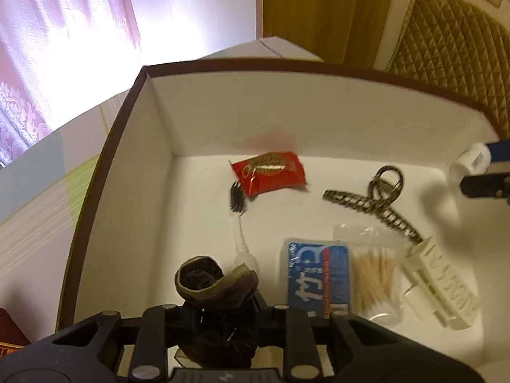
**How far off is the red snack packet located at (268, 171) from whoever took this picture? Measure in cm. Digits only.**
23.7

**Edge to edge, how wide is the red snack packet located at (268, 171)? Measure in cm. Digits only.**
3.6

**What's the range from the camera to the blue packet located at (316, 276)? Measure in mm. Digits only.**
187

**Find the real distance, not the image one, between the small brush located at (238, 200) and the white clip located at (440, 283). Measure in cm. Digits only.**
18.9

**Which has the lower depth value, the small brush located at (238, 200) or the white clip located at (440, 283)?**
white clip

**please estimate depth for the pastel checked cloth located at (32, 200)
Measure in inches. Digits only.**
10.8

